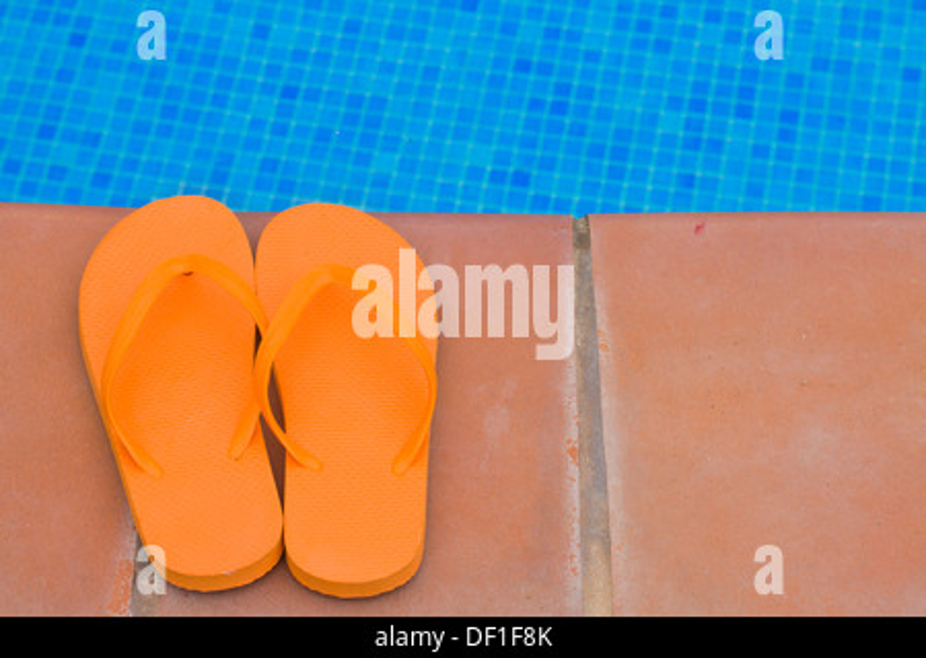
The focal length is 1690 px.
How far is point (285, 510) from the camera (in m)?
1.009
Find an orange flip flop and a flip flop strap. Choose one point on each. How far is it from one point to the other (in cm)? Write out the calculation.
Orange flip flop: at (184, 387), depth ~ 104.8 cm
Flip flop strap: at (136, 321), depth ~ 100.1 cm
Gap in the image plane ~ 4.5 cm
Depth gap = 104.8 - 100.1 = 4.7 cm
Total distance = sqrt(gap in the image plane**2 + depth gap**2) = sqrt(4.5**2 + 4.7**2) = 6.5 cm
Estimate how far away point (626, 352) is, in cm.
107.8
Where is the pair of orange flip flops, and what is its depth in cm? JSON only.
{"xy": [221, 395], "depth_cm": 104.8}
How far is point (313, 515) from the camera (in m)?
1.008
